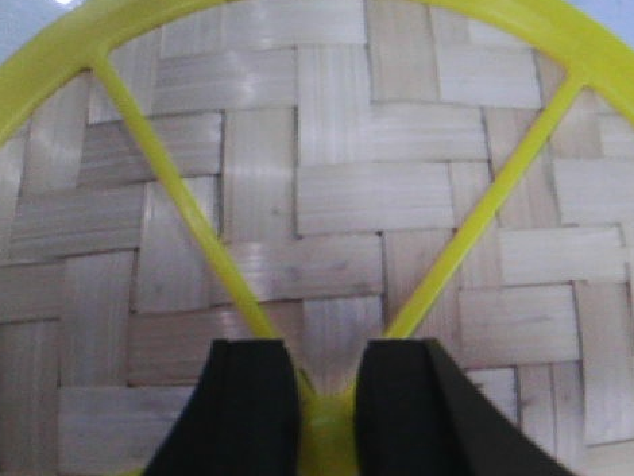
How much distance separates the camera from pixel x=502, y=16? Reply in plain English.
From the viewpoint of this photo, pixel x=502, y=16 is 162 mm away.
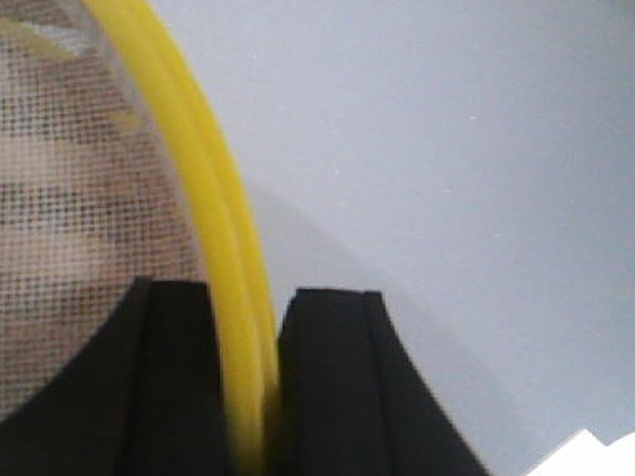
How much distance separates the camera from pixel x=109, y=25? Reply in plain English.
From the viewpoint of this photo, pixel x=109, y=25 is 105 mm away.
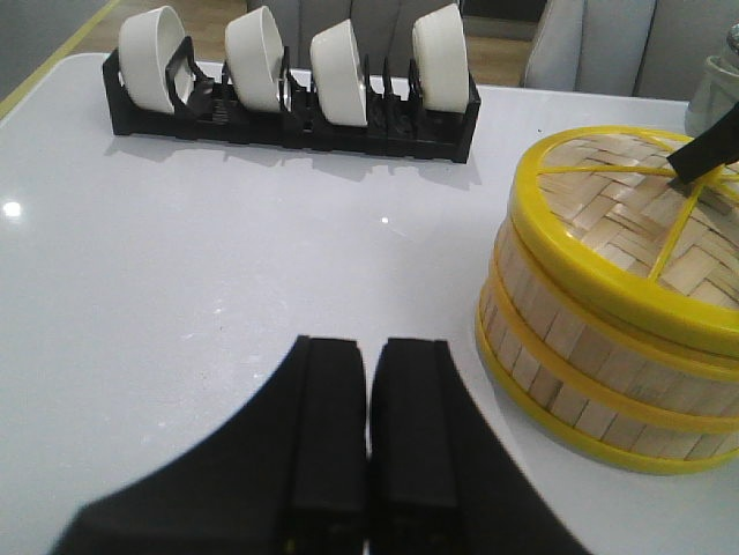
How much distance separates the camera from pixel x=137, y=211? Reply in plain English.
From the viewpoint of this photo, pixel x=137, y=211 is 534 mm away.
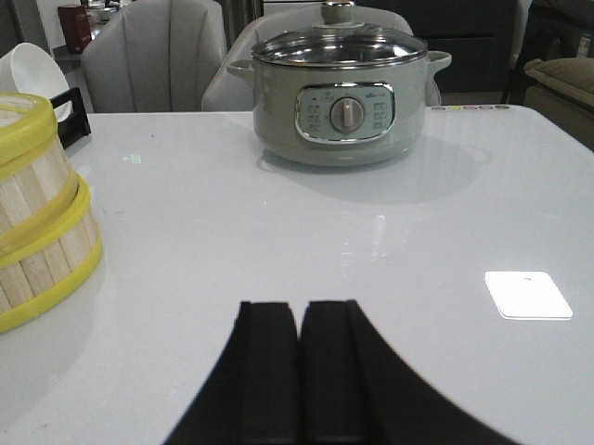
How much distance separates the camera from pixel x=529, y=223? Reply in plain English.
From the viewpoint of this photo, pixel x=529, y=223 is 477 mm away.
